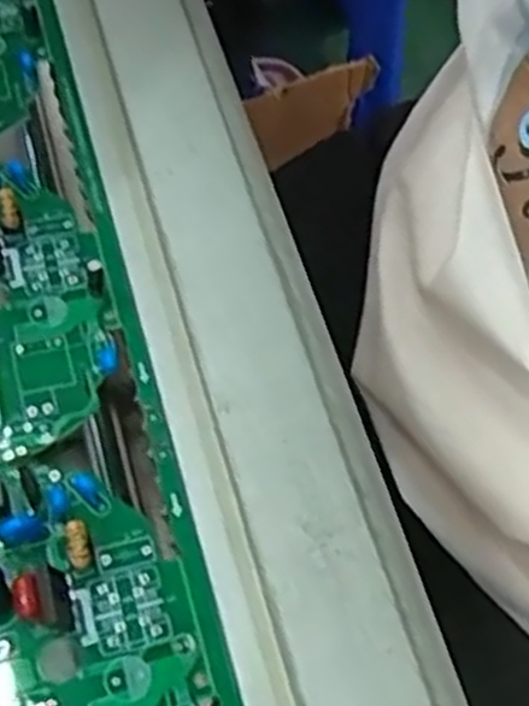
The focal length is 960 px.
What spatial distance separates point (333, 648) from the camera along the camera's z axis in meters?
0.214

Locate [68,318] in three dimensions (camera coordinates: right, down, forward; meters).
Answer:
(-0.054, -0.009, 0.266)

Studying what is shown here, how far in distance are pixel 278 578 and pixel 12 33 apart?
0.203 meters

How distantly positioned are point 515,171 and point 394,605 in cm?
12.8

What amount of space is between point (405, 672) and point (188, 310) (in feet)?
0.354

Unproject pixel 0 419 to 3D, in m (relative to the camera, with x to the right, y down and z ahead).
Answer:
(-0.067, 0.017, 0.248)

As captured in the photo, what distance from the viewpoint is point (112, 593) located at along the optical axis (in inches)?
8.96

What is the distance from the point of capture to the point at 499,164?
0.902 feet

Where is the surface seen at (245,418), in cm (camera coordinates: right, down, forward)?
(-0.5, 1.7, 24.1)

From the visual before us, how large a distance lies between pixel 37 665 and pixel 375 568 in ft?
0.262

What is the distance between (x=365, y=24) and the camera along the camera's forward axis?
3.618 ft

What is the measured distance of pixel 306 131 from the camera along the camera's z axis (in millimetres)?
1004

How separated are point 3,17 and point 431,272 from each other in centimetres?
16.4

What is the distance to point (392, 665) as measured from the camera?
21.2cm

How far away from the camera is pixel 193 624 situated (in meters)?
0.225

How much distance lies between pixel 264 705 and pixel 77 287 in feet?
0.412

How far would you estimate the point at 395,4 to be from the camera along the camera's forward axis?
1.091m

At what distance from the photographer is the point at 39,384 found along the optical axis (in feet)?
0.836
